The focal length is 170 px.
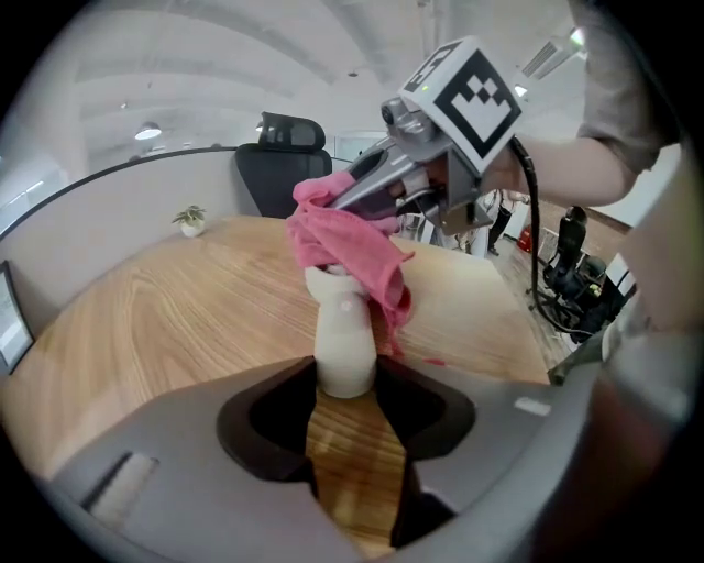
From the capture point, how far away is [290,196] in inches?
26.98

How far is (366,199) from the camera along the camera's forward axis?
0.122 metres

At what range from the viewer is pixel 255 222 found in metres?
0.420

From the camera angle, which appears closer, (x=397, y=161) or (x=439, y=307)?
(x=397, y=161)

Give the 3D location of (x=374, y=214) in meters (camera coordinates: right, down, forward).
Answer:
(0.022, -0.054, 0.134)

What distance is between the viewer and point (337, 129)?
12.959 feet

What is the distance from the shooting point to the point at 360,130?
388.3cm

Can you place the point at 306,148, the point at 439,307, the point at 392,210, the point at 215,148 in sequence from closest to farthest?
1. the point at 392,210
2. the point at 439,307
3. the point at 215,148
4. the point at 306,148

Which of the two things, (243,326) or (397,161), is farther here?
(243,326)

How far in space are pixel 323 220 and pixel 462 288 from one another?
19.7 cm

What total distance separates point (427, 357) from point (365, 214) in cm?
12.9

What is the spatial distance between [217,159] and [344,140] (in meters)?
5.431

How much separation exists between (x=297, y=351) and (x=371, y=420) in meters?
0.074

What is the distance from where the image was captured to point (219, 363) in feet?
0.346

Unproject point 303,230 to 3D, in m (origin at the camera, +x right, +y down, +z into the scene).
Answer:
(-0.041, -0.044, 0.144)

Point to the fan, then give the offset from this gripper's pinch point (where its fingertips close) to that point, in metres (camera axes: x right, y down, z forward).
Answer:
[343,341], offset (-0.011, -0.013, -0.008)

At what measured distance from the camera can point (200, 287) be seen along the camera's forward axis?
18.0cm

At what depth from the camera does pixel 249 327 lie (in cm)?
13.9
